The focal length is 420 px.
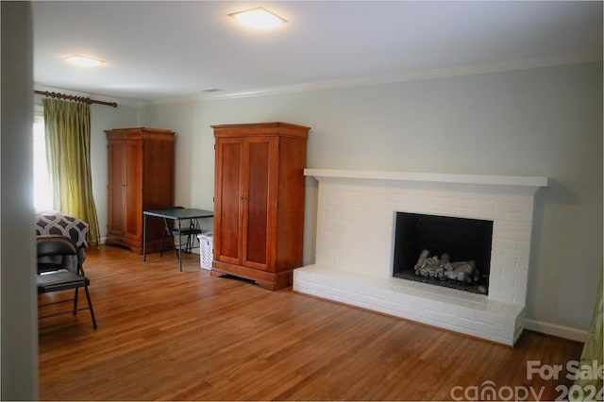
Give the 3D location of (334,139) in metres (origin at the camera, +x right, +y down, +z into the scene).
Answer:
(0.37, -0.69, 4.71)

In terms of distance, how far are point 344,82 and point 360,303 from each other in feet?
7.68

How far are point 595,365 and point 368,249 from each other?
2.31 metres

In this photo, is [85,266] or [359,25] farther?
[85,266]

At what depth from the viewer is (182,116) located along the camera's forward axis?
20.8 ft

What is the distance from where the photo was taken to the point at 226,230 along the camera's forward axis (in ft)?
16.3

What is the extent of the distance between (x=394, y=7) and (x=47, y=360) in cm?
317

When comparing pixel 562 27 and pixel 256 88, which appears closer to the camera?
pixel 562 27

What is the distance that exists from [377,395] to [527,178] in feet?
6.80

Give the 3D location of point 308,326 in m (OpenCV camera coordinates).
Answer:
(0.05, 1.06, 3.57)

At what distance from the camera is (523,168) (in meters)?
3.59

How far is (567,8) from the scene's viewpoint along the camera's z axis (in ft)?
7.93

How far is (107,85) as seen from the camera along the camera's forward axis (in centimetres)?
541

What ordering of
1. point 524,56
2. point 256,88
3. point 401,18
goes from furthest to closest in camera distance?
point 256,88 → point 524,56 → point 401,18

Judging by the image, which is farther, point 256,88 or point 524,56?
point 256,88

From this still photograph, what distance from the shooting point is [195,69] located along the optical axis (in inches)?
168

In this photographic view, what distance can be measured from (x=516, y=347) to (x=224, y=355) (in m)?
2.23

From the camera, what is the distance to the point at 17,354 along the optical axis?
32.7 inches

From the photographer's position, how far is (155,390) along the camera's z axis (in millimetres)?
2475

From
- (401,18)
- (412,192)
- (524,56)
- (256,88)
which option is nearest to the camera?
(401,18)

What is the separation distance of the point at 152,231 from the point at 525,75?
198 inches

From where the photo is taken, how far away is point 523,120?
3.57 metres

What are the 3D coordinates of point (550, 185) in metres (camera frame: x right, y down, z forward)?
(2.05, -0.13, 3.45)
